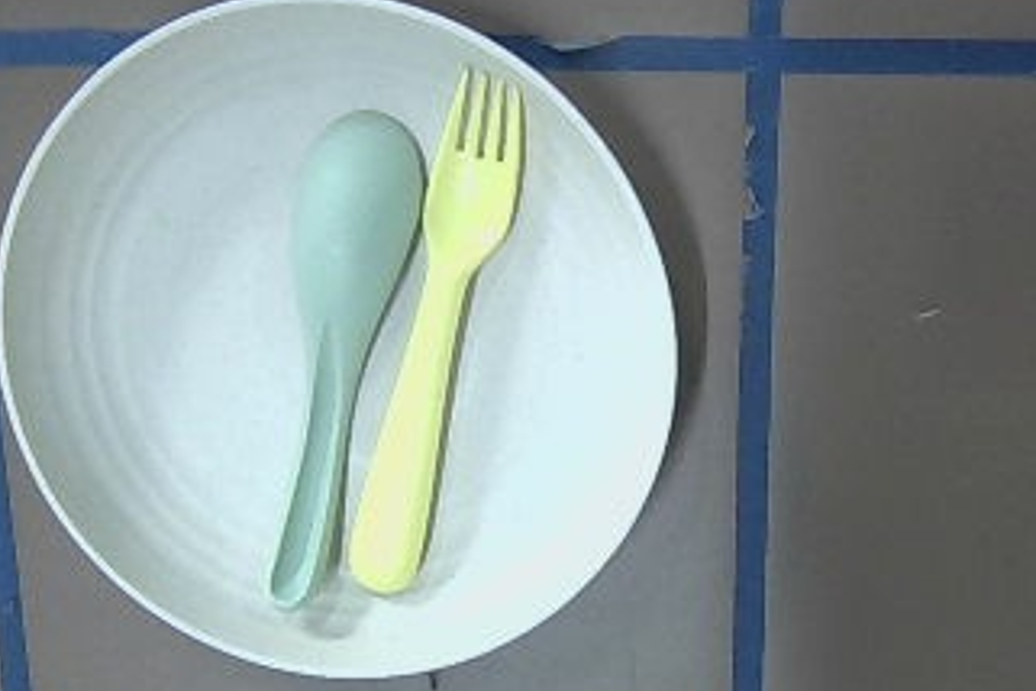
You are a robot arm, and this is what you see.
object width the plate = 199 mm
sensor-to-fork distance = 451 mm
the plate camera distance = 464 mm
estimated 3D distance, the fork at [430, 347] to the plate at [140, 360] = 93 mm
